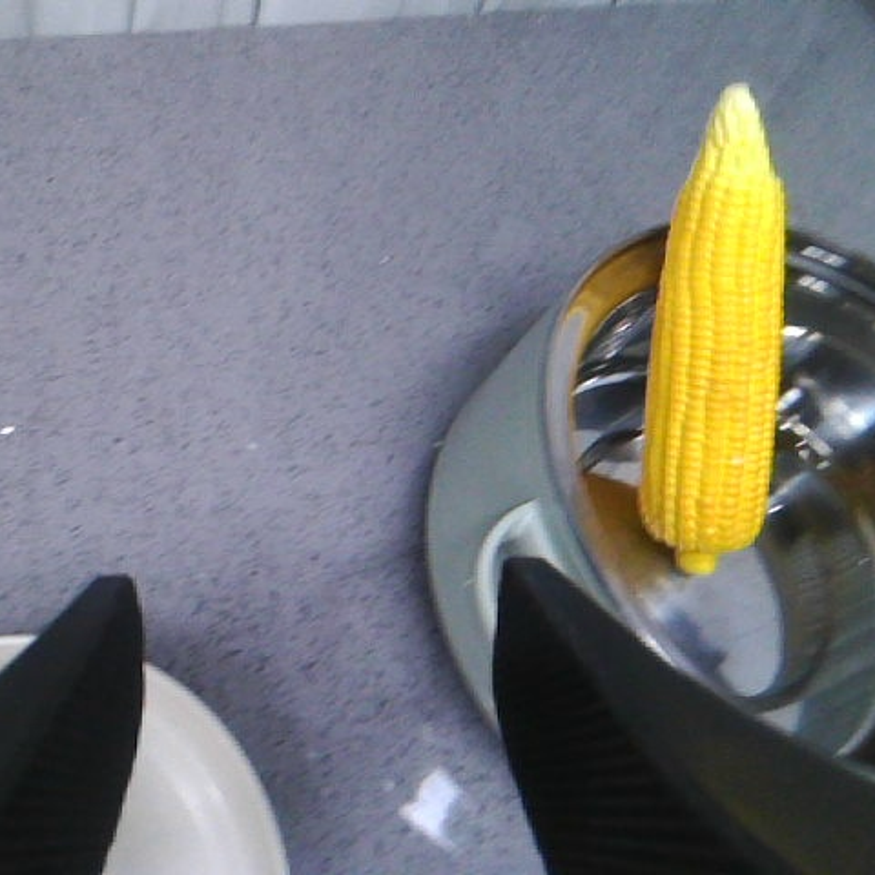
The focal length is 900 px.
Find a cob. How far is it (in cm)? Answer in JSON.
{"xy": [713, 374], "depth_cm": 33.6}
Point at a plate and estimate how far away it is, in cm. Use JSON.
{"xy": [195, 815], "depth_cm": 33.5}
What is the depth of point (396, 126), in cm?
58.3
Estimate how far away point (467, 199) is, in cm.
56.3
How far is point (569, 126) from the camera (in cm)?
62.7
